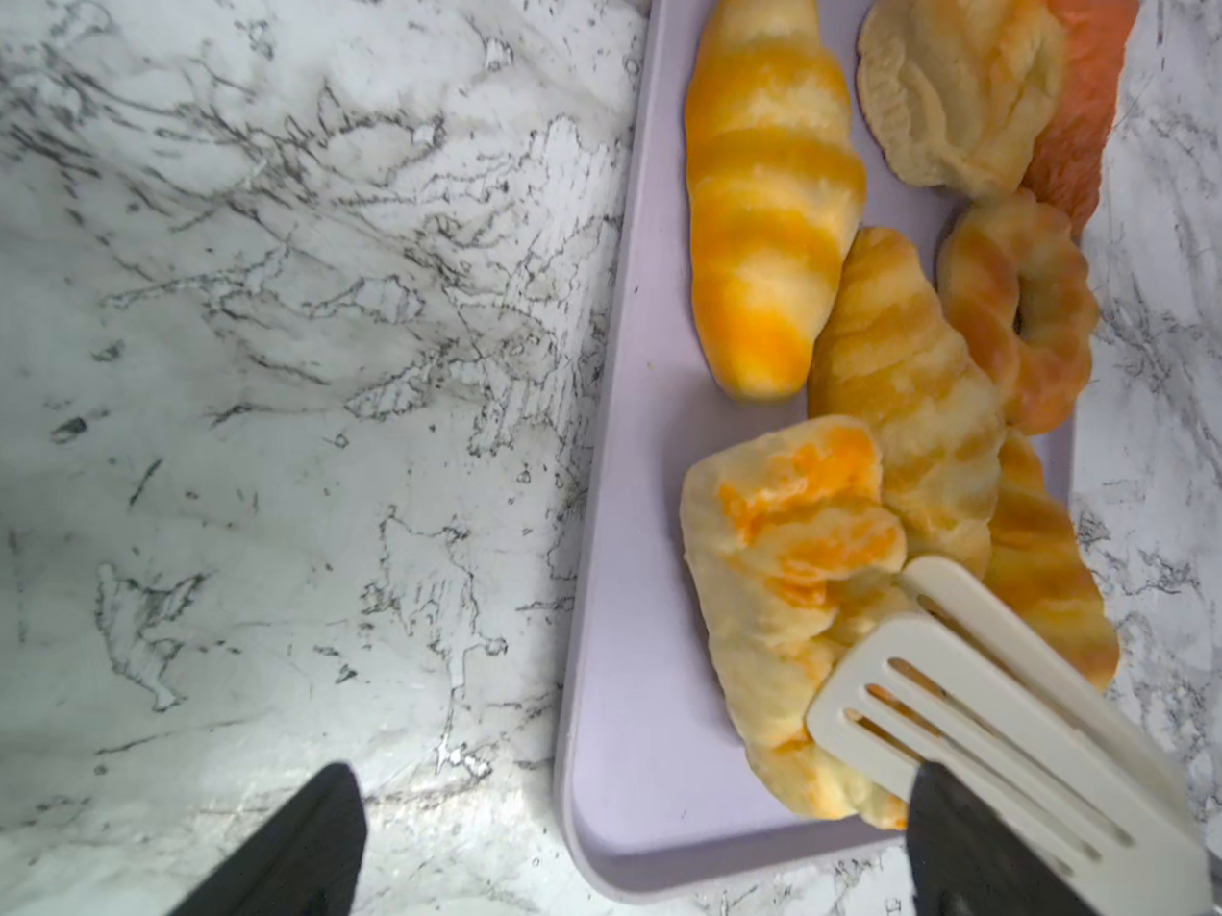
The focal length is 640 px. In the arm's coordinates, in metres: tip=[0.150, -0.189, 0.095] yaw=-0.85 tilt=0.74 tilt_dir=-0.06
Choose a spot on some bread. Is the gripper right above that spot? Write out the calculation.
Bread: pixel (771, 162)
Where the gripper would land: (438, 649)
Error right in the image ≈ 0.087 m
Error up in the image ≈ 0.128 m
Image right, in the arm's axes = (cos(yaw), sin(yaw)) = (cos(-0.85), sin(-0.85)) = (0.660, -0.751)
Image up, in the arm's axes = (-sin(yaw), cos(yaw)) = (0.751, 0.660)
Move = error right × image right + error up × image up = 0.087 × (0.660, -0.751) + 0.128 × (0.751, 0.660) = (0.154, 0.019) m
Goal = tip + move = (0.150, -0.189) + (0.154, 0.019) = (0.304, -0.170) m
Distance to move = √(0.154² + 0.019²) = 0.155 m
Lined up (within 0.02 m)? 0.155 ≥ 0.02, so no
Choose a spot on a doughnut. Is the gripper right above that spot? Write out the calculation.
Doughnut: pixel (1028, 355)
Where the gripper would land: (438, 649)
Error right in the image ≈ 0.244 m
Error up in the image ≈ 0.087 m
Image right, in the arm's axes = (cos(yaw), sin(yaw)) = (cos(-0.85), sin(-0.85)) = (0.660, -0.751)
Image up, in the arm's axes = (-sin(yaw), cos(yaw)) = (0.751, 0.660)
Move = error right × image right + error up × image up = 0.244 × (0.660, -0.751) + 0.087 × (0.751, 0.660) = (0.226, -0.126) m
Goal = tip + move = (0.150, -0.189) + (0.226, -0.126) = (0.376, -0.315) m
Distance to move = √(0.226² + (-0.126)²) = 0.259 m
Lined up (within 0.02 m)? 0.259 ≥ 0.02, so no
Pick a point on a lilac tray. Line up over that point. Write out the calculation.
Lilac tray: pixel (669, 815)
Where the gripper would land: (438, 649)
Error right in the image ≈ 0.071 m
Error up in the image ≈ -0.058 m
Image right, in the arm's axes = (cos(yaw), sin(yaw)) = (cos(-0.85), sin(-0.85)) = (0.660, -0.751)
Image up, in the arm's axes = (-sin(yaw), cos(yaw)) = (0.751, 0.660)
Move = error right × image right + error up × image up = 0.071 × (0.660, -0.751) + (-0.058) × (0.751, 0.660) = (0.003, -0.092) m
Goal = tip + move = (0.150, -0.189) + (0.003, -0.092) = (0.153, -0.281) m
Distance to move = √(0.003² + (-0.092)²) = 0.092 m
Lined up to begin with (within 0.02 m)? 0.092 ≥ 0.02, so no
